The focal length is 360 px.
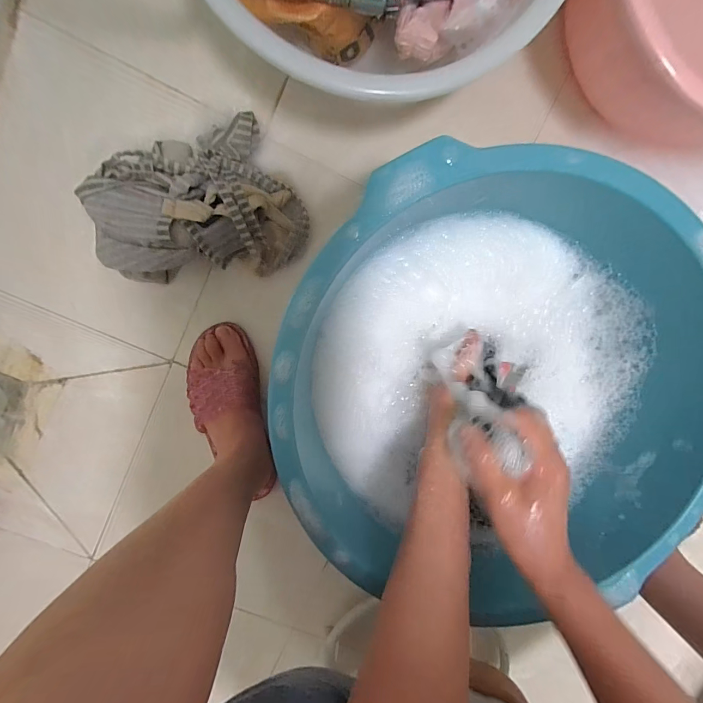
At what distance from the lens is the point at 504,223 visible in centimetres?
34.9

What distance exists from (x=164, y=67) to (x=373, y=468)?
50.4cm

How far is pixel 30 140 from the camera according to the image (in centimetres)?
38.9

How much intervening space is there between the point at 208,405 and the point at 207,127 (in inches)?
12.63

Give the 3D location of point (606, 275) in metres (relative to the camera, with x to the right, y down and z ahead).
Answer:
(0.255, -0.076, 0.360)

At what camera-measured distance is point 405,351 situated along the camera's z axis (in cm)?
37.1

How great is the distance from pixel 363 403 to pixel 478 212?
0.22 meters

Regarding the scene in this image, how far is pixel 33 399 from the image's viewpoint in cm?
45.6

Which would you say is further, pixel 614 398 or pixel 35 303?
pixel 35 303

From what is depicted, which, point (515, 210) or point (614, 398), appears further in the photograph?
point (614, 398)

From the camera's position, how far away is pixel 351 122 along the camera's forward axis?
439mm

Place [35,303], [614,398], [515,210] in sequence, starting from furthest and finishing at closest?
[35,303] → [614,398] → [515,210]

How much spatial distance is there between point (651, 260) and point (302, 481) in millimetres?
356

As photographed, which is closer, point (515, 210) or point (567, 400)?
point (515, 210)

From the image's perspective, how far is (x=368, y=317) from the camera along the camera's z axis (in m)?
0.36

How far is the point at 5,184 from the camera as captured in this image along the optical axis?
39.2cm

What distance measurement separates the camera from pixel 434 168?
0.835ft

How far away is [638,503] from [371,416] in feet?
0.88

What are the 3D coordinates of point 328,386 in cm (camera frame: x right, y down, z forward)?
(-2.3, 3.6, 37.4)

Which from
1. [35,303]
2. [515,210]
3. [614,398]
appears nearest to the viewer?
[515,210]

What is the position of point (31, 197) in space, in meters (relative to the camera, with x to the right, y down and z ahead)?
(-0.352, -0.170, 0.398)

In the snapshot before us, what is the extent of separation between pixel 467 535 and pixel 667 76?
42.4cm

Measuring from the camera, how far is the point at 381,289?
0.35 metres
